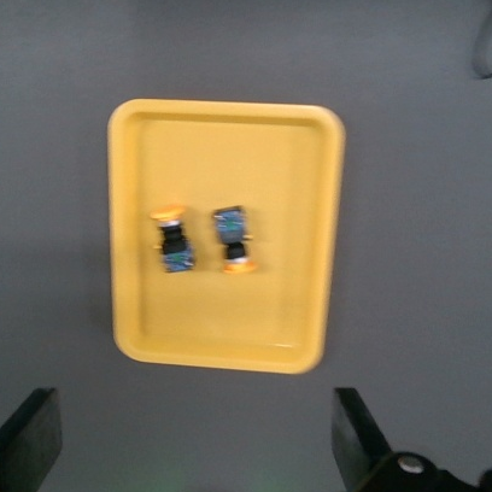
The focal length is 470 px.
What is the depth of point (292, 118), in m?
0.532
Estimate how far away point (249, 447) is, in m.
0.669
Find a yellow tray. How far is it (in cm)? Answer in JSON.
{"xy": [269, 159], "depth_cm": 56.2}
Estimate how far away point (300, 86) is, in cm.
53.7
